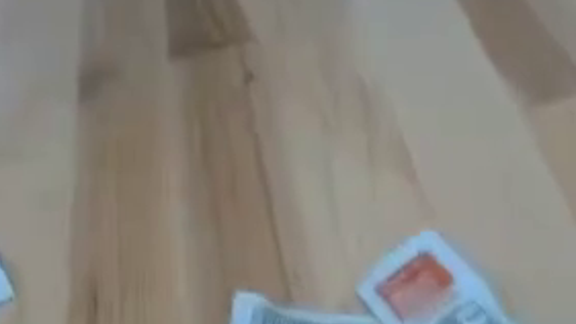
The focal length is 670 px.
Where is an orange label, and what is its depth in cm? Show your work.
Pixel: (415, 288)
Edges: (392, 307), (444, 267)
Apparent span = sqrt((444 - 392)**2 + (307 - 267)**2) = 66 px
True span ~ 2.1 cm
Distance from the camera = focal length * true span / apparent span = 670 * 2.1 / 66 = 21.3 cm
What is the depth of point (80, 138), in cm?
28.1
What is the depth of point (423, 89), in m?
0.26
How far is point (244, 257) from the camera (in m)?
0.23
